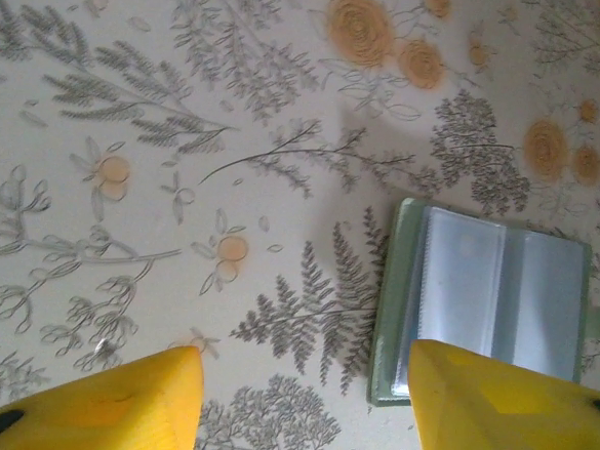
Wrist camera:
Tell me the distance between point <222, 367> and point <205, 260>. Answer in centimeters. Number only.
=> 4.7
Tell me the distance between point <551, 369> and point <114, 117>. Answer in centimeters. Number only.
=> 26.9
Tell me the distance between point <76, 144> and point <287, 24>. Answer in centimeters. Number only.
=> 10.9
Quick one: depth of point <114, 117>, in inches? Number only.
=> 6.2
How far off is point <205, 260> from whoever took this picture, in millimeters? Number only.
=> 171
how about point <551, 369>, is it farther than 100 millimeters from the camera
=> Yes.
